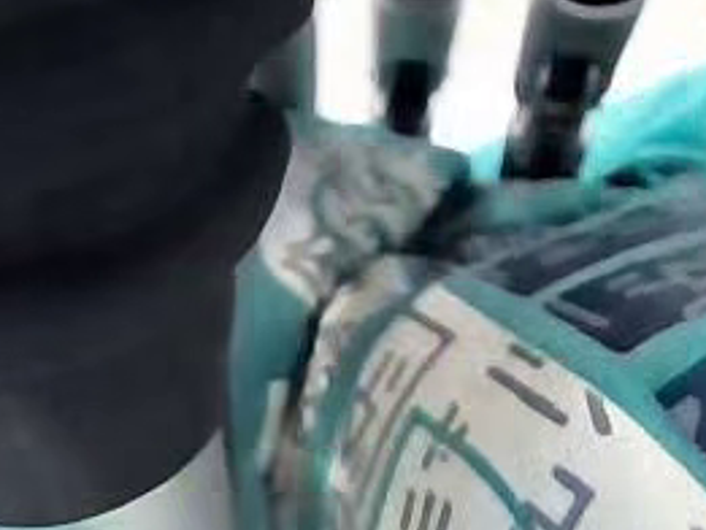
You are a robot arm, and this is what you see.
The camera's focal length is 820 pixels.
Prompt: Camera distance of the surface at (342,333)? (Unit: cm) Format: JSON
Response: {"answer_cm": 11.3}

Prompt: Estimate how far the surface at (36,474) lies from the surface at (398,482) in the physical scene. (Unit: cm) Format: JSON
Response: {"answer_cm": 4.6}

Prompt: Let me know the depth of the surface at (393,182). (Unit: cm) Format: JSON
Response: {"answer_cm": 12.2}

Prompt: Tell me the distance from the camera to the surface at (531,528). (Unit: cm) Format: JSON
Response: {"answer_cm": 8.7}

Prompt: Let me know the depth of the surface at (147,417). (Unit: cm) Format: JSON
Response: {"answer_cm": 7.0}

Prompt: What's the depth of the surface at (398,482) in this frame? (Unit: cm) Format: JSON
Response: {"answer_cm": 10.0}

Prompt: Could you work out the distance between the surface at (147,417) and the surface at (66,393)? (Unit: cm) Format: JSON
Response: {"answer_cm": 0.9}

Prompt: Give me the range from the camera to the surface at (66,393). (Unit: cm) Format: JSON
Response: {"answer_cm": 6.4}

